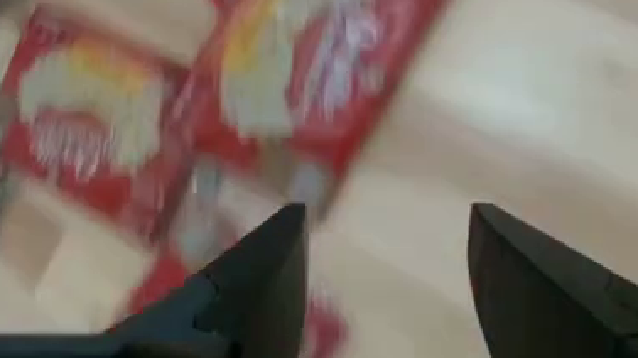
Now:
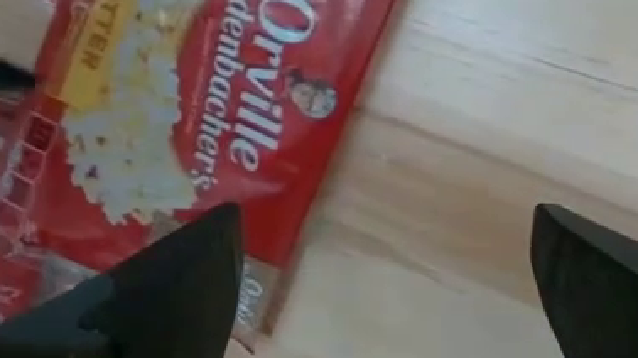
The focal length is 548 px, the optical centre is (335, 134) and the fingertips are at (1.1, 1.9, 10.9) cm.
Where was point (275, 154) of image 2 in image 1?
[343, 112]
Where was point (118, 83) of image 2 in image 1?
[256, 59]
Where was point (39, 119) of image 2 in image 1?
[205, 75]
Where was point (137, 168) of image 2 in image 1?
[260, 111]
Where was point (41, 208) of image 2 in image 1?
[198, 128]
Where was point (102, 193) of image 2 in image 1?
[236, 124]
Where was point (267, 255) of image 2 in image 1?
[328, 169]
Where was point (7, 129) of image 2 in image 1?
[180, 80]
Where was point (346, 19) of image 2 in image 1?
[398, 40]
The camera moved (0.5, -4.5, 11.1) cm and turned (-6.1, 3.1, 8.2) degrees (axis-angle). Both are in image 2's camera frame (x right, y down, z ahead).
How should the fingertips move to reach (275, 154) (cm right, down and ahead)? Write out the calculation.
Match in image 1: (343, 112)
Lens distortion: small
Without the rotation = (343, 112) rotated by (6.1, -3.1, -8.2) degrees = (306, 54)
Parallax in y = 54 - 154 = -100 px
Pixels from centre = 54 - 134 = -80 px
Depth = (focal length * move down - pixels from centre * move ahead) / parallax = (548 * (-4.5) - (-80) * 11.1) / (-100) = (-2466 - (-888)) / (-100) = -1578 / (-100) = 15.8 cm
Right of the camera = (x - centre x) * depth / focal length = (275 - 335) * 15.8 / 548 = -1.7 cm
Down from the camera = (y - centre y) * depth / focal length = (154 - 134) * 15.8 / 548 = 0.6 cm
Offset = (right, down, depth) - fingertips = (-1.7, 0.6, 15.8) - (1.1, 1.9, 10.9) = (-2.8, -1.3, 4.9) cm
Is that point where the fingertips would close? no
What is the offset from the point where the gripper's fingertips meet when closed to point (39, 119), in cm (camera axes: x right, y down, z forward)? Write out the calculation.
Match in image 1: (205, 75)
Lens distortion: small
Without the rotation = (205, 75) rotated by (6.1, -3.1, -8.2) degrees = (159, 36)
Parallax in x = 159 - 39 = 120 px
Pixels from centre = 159 - 335 = -176 px
Depth = (focal length * move right - pixels from centre * move ahead) / parallax = (548 * 0.5 - (-176) * 11.1) / 120 = (274 - (-1953.6)) / 120 = 2227.6 / 120 = 18.6 cm
Right of the camera = (x - centre x) * depth / focal length = (39 - 335) * 18.6 / 548 = -10.0 cm
Down from the camera = (y - centre y) * depth / focal length = (119 - 134) * 18.6 / 548 = -0.5 cm
Offset = (right, down, depth) - fingertips = (-10.0, -0.5, 18.6) - (1.1, 1.9, 10.9) = (-11.1, -2.4, 7.7) cm
Is that point where the fingertips would close? no
